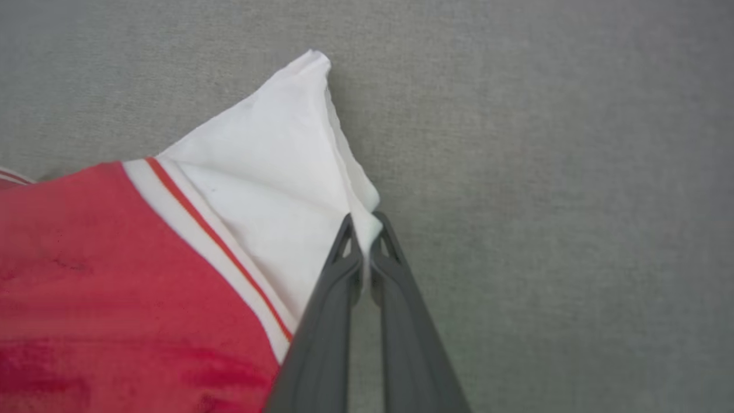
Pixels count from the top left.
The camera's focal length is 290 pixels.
the depth at point (226, 216), in cm?
Approximately 13.6 cm.
Find the distance between point (226, 216) and point (60, 298). I need it in cm.
Close to 10.3 cm.
what is distance of point (53, 302) to the camera
I need it in cm.
13.7 cm, roughly.
Does the gap between the lens and point (169, 337) exceed 9.4 cm? Yes or no?
yes
